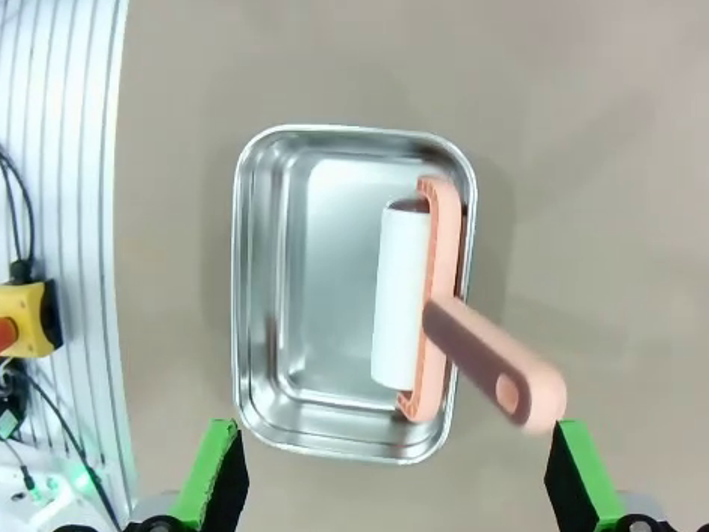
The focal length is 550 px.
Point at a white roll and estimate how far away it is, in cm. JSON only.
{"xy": [404, 226], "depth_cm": 28.4}
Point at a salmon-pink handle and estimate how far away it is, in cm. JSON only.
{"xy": [524, 386], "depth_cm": 18.3}
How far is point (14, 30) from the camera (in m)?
0.455
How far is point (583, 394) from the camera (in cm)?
34.4
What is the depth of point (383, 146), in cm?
30.3
